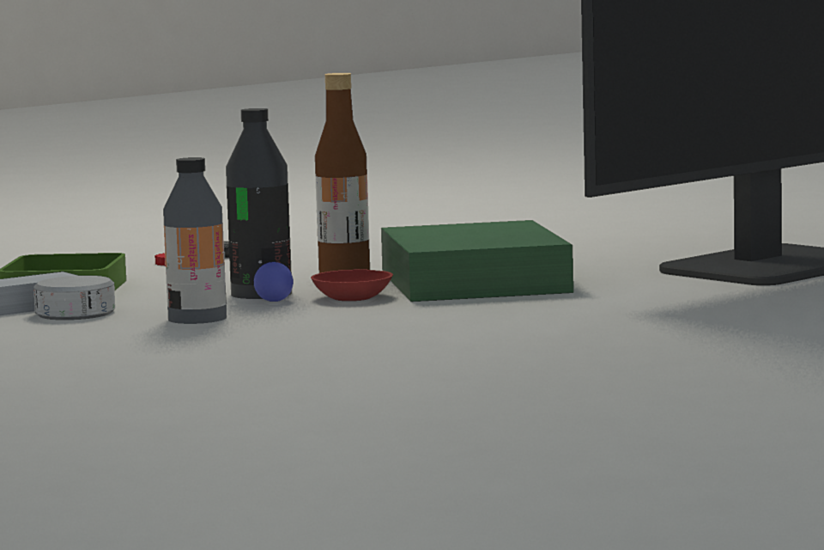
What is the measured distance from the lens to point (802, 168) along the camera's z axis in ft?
12.043

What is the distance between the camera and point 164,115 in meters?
4.946

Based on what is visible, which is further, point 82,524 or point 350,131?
point 350,131

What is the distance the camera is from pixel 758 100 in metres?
2.655

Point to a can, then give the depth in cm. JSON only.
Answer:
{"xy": [74, 297], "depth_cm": 248.8}

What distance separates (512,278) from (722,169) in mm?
272

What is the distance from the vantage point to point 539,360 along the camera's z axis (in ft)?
7.223

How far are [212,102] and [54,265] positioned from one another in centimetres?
250.2

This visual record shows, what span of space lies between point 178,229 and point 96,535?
0.840 meters

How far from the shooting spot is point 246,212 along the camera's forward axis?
2.581 meters

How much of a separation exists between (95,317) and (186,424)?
1.823 feet

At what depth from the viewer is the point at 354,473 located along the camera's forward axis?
70.25 inches

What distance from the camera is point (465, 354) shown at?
7.354ft

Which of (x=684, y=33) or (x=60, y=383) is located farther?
(x=684, y=33)

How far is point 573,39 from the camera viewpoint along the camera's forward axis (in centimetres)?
656.4

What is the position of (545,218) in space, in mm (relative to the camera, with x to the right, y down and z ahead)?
(178, -75, 3176)

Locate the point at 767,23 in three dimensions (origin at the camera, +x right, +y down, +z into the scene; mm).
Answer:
(397, -280, 2654)
